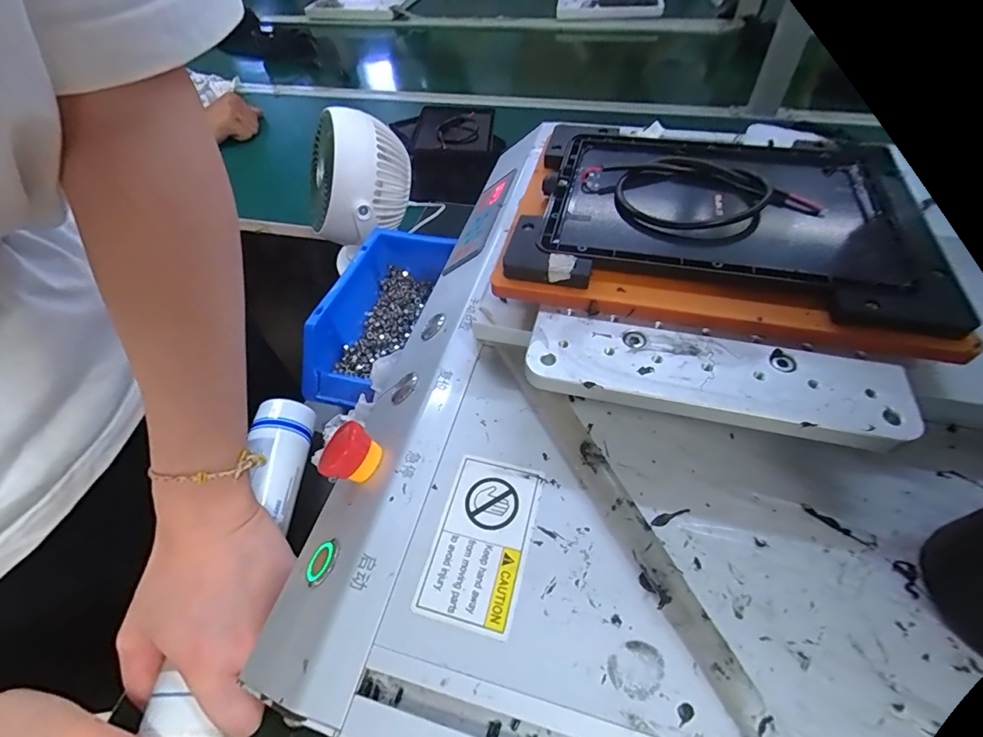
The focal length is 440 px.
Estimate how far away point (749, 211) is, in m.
0.222
